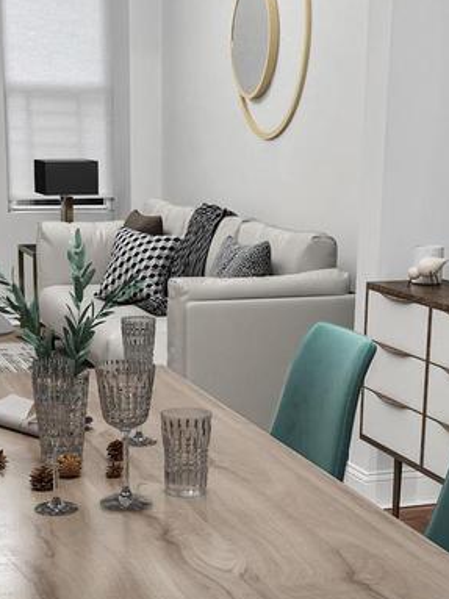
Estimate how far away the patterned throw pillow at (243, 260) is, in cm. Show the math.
Edge pixels: (214, 268), (272, 267)
Real span ≈ 25.0 cm
Span in the image = √((272 - 214)² + (268 - 267)²) = 58 px
Focal length ≈ 1250 px
Depth = focal length × real span / span in the image = 1250 × 25.0 / 58 = 538.8 cm
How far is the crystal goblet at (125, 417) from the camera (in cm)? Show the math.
Edge pixels: (123, 361), (123, 513)
Real span ≈ 26.9 cm
Span in the image = 513 - 361 = 152 px
Depth = focal length × real span / span in the image = 1250 × 26.9 / 152 = 221.2 cm
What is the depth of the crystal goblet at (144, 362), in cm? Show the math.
Edge pixels: (137, 312), (137, 447)
Real span ≈ 27.5 cm
Span in the image = 447 - 312 = 135 px
Depth = focal length × real span / span in the image = 1250 × 27.5 / 135 = 254.6 cm
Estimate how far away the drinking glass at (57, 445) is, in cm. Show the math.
Edge pixels: (60, 355), (60, 516)
Real span ≈ 29.6 cm
Span in the image = 516 - 355 = 161 px
Depth = focal length × real span / span in the image = 1250 × 29.6 / 161 = 229.8 cm
